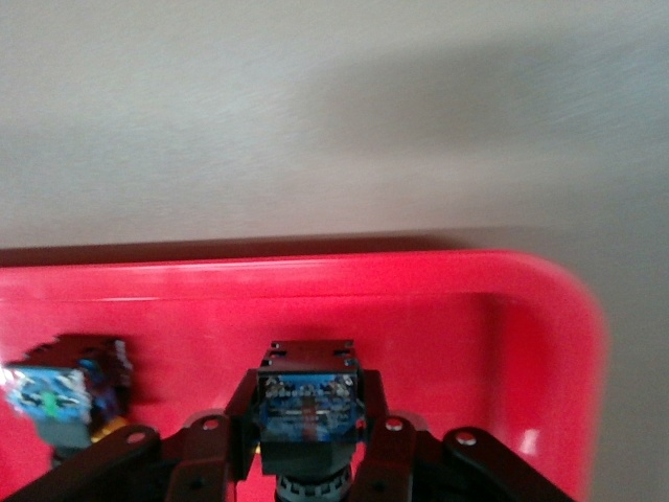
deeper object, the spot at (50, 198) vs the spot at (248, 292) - The spot at (50, 198).
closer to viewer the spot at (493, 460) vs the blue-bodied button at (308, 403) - The spot at (493, 460).
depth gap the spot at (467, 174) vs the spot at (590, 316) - 2 centimeters.
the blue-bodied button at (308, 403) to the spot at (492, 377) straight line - 8 centimeters.
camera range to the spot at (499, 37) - 13 centimeters.
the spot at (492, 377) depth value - 17 centimeters.
